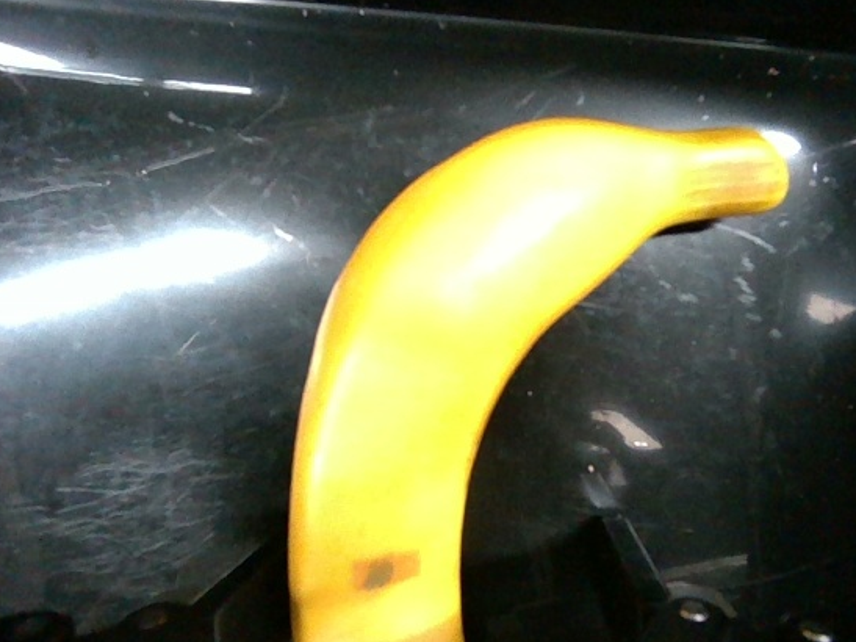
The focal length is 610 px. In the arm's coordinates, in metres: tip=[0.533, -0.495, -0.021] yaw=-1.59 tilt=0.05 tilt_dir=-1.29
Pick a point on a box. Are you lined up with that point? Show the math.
Box: at (132, 182)
Going straight down, the gripper lands at: (456, 558)
Offset right in the image ≈ -0.071 m
Offset up in the image ≈ 0.099 m
Image right, in the arm's axes = (cos(yaw), sin(yaw)) = (cos(-1.59), sin(-1.59)) = (-0.019, -1.000)
Image up, in the arm's axes = (-sin(yaw), cos(yaw)) = (1.000, -0.019)
Move = offset right * image right + offset up * image up = -0.071 * (-0.019, -1.000) + 0.099 * (1.000, -0.019) = (0.100, 0.069) m
Target = tip + move = (0.533, -0.495) + (0.100, 0.069) = (0.633, -0.426) m
Length of the move = sqrt(0.100^2 + 0.069^2) = 0.121 m
Lined up (within 0.02 m)? 0.121 >= 0.02, so no
